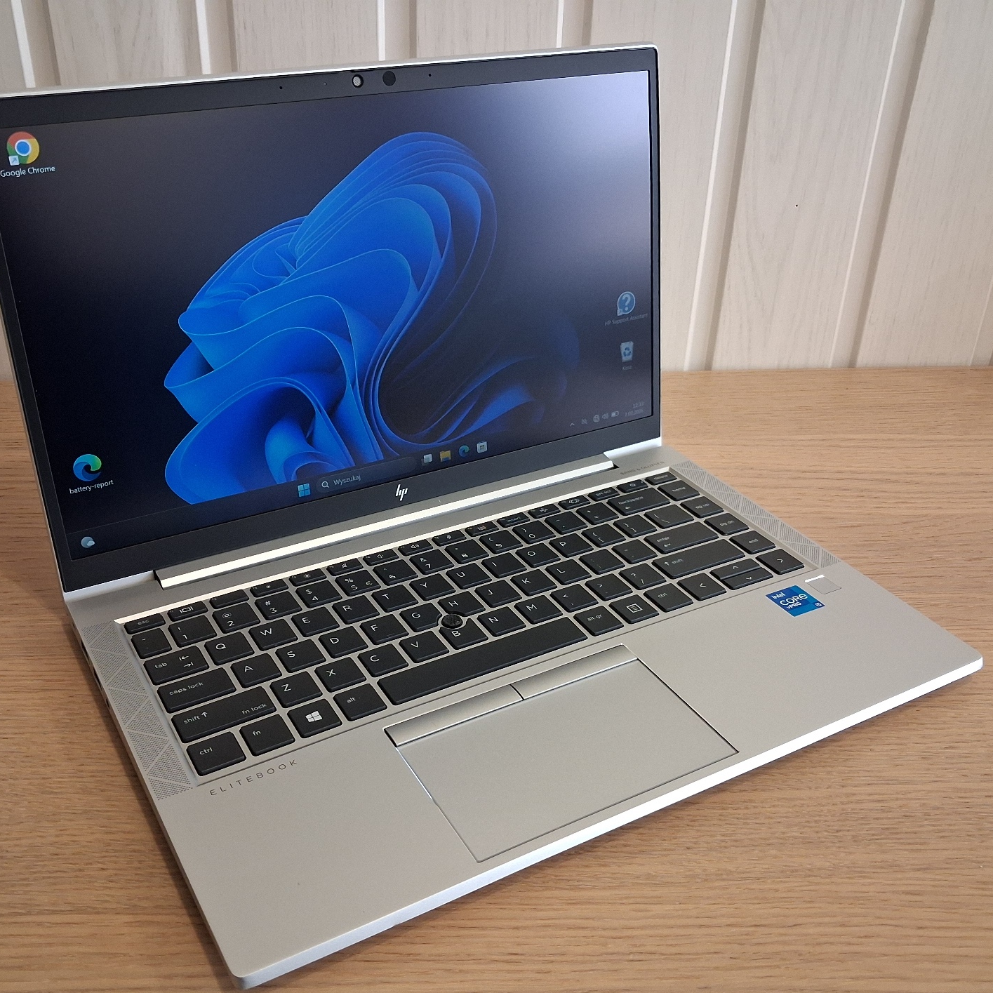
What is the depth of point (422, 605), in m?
0.491
